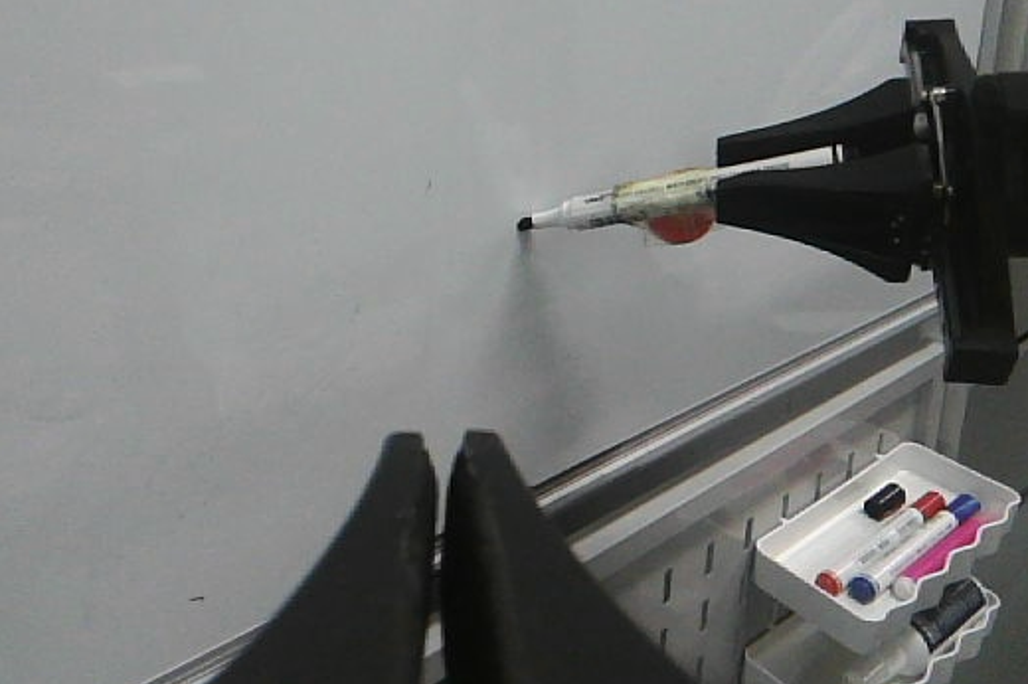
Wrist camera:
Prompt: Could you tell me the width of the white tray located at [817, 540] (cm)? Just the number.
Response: 9.9

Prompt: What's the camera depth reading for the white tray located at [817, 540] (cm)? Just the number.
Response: 66.3

